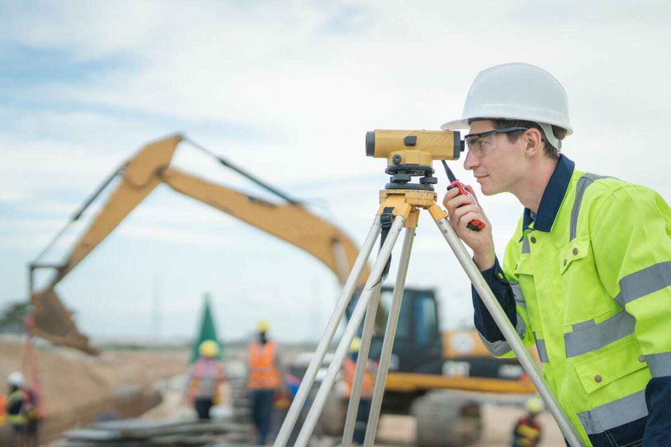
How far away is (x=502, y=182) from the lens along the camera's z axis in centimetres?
204

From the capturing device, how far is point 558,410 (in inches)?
74.0

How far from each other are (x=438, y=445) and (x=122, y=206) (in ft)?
20.8

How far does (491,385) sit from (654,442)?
1011 centimetres

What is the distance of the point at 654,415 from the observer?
1568 mm

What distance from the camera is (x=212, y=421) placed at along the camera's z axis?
1078cm

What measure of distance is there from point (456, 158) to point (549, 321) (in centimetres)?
61

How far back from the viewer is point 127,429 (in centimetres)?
834

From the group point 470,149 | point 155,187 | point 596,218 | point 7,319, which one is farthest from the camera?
point 7,319

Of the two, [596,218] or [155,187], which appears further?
[155,187]

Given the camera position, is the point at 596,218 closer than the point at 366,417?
Yes

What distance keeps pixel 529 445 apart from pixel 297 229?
4283mm

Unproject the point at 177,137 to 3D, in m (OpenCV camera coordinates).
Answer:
(-2.29, -1.24, 9.64)

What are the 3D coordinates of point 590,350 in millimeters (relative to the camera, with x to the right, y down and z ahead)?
(692, 343, 1804)

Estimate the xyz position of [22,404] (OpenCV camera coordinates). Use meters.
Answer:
(-4.74, 2.74, 10.09)

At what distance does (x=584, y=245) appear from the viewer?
181 centimetres

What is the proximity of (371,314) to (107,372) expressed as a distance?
2493cm

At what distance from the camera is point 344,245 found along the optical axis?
9.87 metres

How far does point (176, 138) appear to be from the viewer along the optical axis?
31.6 feet

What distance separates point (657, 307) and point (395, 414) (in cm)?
1124

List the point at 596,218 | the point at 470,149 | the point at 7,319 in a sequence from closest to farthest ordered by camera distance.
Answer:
the point at 596,218
the point at 470,149
the point at 7,319

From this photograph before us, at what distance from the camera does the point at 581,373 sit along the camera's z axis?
1814mm
